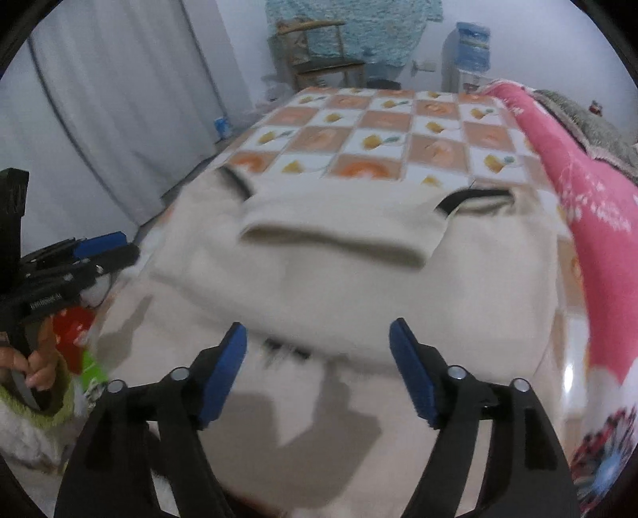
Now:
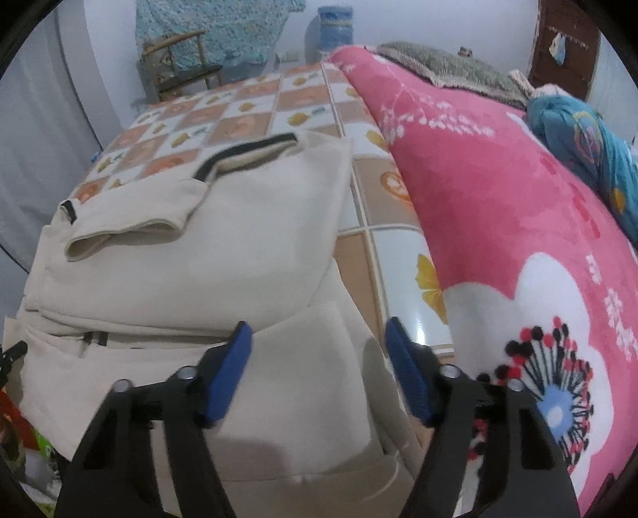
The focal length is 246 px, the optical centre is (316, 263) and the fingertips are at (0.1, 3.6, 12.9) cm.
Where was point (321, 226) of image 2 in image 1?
[545, 301]
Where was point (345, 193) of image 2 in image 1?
[555, 272]
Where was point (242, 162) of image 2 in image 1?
[473, 208]
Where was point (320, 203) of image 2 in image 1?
[541, 276]
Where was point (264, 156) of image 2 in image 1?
[488, 207]
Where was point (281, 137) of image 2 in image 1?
[500, 190]
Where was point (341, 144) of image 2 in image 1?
[546, 218]
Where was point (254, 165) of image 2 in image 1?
[479, 213]
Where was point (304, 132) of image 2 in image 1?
[516, 191]
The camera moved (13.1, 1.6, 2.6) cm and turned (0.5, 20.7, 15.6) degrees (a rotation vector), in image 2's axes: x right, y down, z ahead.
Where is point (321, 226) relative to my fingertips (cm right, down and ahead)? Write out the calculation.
In image 1: (545, 301)
Lens distortion: too large to triangulate
Depth by eye ~ 16.0 cm
Right of the camera = (x - centre x) * depth / focal length = (321 - 316) * 16.0 / 246 = 0.3 cm
Down from the camera = (y - centre y) * depth / focal length = (226 - 263) * 16.0 / 246 = -2.4 cm
Offset = (right, down, depth) - fingertips = (0.3, -2.4, 16.0) - (0.1, 3.6, 12.9) = (0.2, -6.0, 3.1) cm
Would the fingertips close on that exact spot? no
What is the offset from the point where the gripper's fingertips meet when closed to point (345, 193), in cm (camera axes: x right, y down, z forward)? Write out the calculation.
In image 1: (555, 272)
Lens distortion: too large to triangulate
Depth by eye ~ 19.3 cm
Right of the camera ~ 2.4 cm
Down from the camera ~ -5.7 cm
Offset = (right, down, depth) - fingertips = (2.4, -5.7, 19.3) - (0.1, 3.6, 12.9) = (2.3, -9.3, 6.4) cm
Would the fingertips close on that exact spot? no
